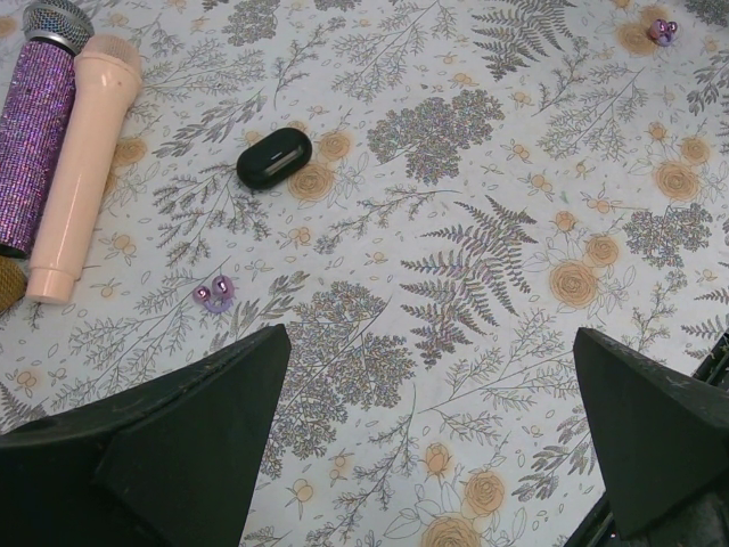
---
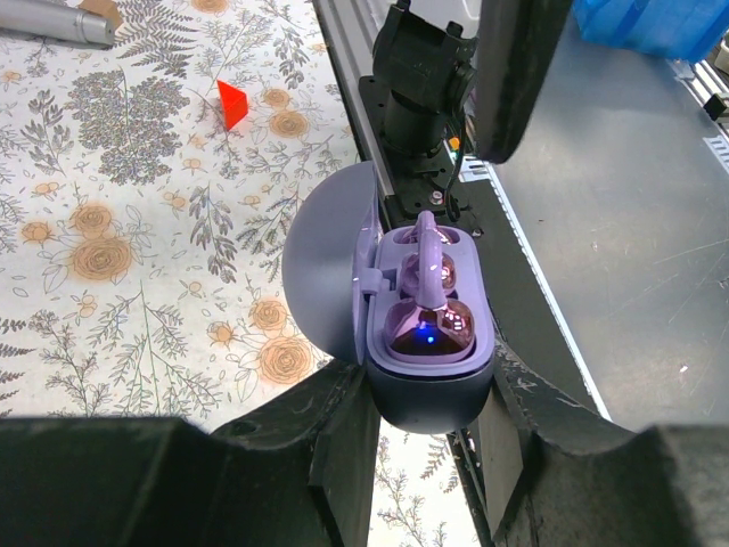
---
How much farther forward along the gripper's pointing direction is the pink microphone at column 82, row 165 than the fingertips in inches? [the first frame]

Ignoring sideways offset, the pink microphone at column 82, row 165 is ahead of the fingertips along the gripper's axis by 9.1 inches.

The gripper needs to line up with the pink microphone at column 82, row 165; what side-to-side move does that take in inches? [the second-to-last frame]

The lateral offset of the pink microphone at column 82, row 165 from the gripper fingertips is 10.9 inches left.

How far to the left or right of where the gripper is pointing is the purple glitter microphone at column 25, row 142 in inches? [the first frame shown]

Compared with the fingertips, the purple glitter microphone at column 25, row 142 sits off to the side by 12.5 inches left.

